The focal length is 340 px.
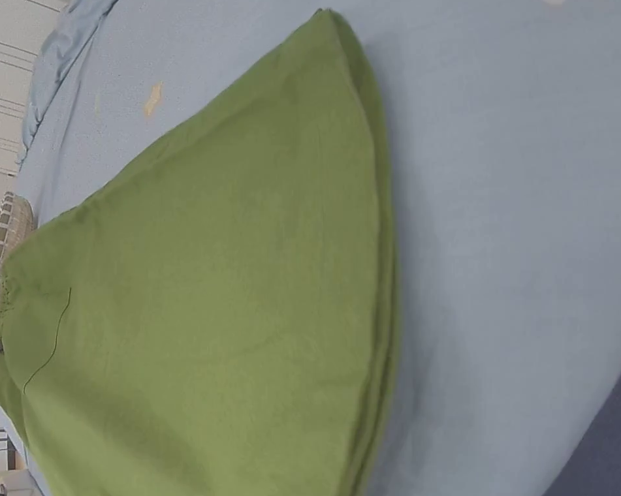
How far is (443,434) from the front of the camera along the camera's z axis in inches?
3.54

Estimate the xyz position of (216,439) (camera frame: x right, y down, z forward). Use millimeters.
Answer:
(-37, 79, 122)

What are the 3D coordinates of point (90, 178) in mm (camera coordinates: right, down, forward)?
(-244, -94, 345)

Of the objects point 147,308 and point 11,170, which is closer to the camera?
point 147,308

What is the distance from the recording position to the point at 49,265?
286 mm

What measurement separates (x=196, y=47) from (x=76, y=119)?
368 mm

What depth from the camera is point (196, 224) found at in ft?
0.574

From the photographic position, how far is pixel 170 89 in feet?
0.862

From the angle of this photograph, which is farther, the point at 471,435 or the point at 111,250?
the point at 111,250

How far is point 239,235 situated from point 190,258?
0.036 meters

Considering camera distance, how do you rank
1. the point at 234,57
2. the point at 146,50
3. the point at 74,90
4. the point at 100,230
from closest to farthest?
the point at 234,57
the point at 100,230
the point at 146,50
the point at 74,90

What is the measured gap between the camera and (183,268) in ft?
0.562

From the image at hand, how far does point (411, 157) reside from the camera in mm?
125

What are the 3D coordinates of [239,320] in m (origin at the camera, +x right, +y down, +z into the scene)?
(-0.029, 0.029, 0.138)

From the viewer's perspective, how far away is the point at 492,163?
108 mm

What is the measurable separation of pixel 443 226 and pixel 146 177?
19.0 centimetres

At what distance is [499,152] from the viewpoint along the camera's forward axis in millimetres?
107

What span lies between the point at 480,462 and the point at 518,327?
3.8cm

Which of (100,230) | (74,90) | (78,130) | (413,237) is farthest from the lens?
(74,90)

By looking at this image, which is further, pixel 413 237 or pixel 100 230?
pixel 100 230

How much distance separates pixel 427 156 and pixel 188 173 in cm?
13.0

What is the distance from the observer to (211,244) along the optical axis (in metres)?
0.164

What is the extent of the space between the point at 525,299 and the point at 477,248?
0.067ft
